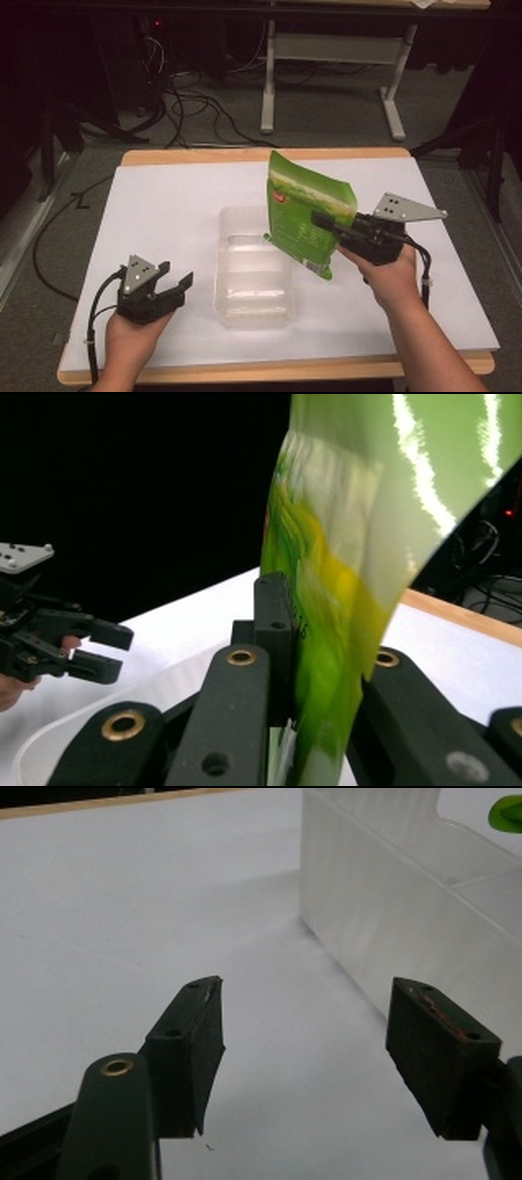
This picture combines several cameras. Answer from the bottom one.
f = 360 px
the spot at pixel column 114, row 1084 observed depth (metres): 0.064
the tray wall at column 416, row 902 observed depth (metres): 0.150
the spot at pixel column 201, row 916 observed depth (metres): 0.257
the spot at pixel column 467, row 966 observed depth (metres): 0.136
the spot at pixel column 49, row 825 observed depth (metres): 0.334
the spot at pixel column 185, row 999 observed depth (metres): 0.090
